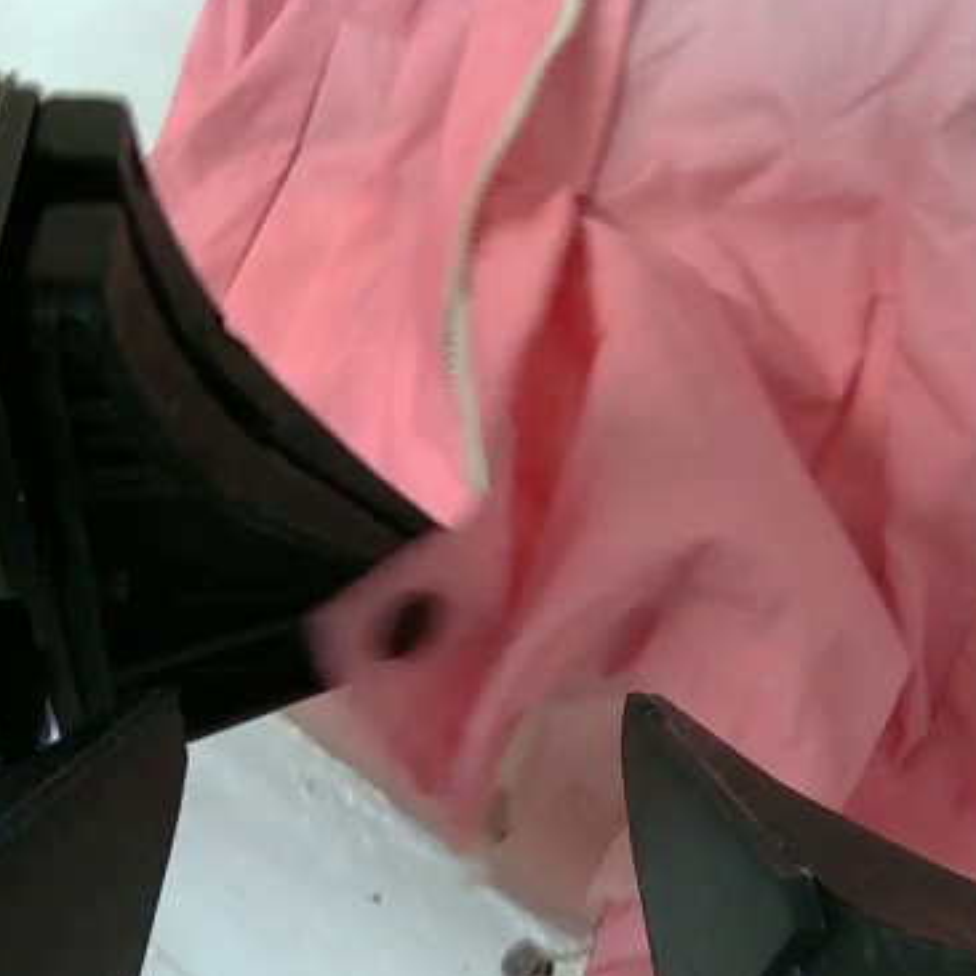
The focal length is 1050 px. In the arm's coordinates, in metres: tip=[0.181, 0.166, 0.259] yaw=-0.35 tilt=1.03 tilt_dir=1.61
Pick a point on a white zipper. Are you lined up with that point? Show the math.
White zipper: at (566, 14)
Going straight down, the gripper lands at: (688, 676)
Error right in the picture ≈ -0.076 m
Error up in the picture ≈ 0.237 m
Picture right, in the arm's axes = (cos(yaw), sin(yaw)) = (cos(-0.35), sin(-0.35)) = (0.939, -0.343)
Picture up, in the arm's axes = (-sin(yaw), cos(yaw)) = (0.343, 0.939)
Move = error right × picture right + error up × picture up = -0.076 × (0.939, -0.343) + 0.237 × (0.343, 0.939) = (0.010, 0.249) m
Target = tip + move = (0.181, 0.166) + (0.010, 0.249) = (0.191, 0.415) m
Distance to move = √(0.010² + 0.249²) = 0.249 m
Lined up (within 0.02 m)? 0.249 ≥ 0.02, so no
